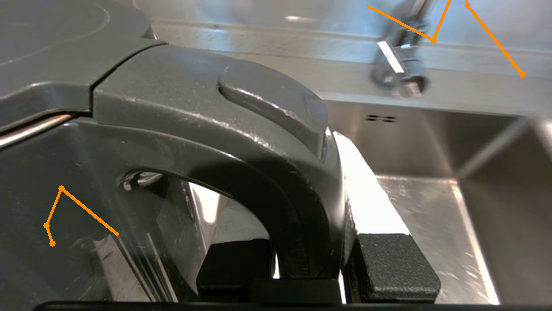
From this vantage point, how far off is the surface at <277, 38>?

433 millimeters

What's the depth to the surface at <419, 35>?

382 millimeters

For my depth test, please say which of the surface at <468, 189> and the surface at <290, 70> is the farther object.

the surface at <468, 189>

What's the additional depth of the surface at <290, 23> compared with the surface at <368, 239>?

332 millimeters

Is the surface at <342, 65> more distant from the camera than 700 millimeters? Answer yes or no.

no

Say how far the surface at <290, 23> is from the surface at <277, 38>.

32 millimeters

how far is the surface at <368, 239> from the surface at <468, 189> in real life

628 millimeters

